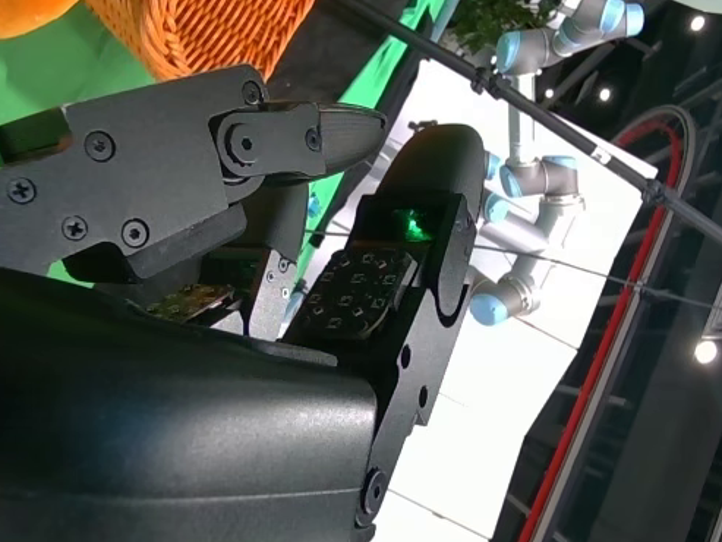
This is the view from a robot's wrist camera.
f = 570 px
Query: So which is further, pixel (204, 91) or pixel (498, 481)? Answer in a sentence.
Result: I think pixel (498, 481).
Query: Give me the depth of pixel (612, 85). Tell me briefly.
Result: Around 5.45 m.
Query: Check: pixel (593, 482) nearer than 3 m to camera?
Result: no
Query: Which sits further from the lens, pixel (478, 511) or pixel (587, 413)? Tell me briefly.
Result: Probably pixel (587, 413).
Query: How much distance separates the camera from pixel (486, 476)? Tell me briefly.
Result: Roughly 2.02 m from the viewpoint.
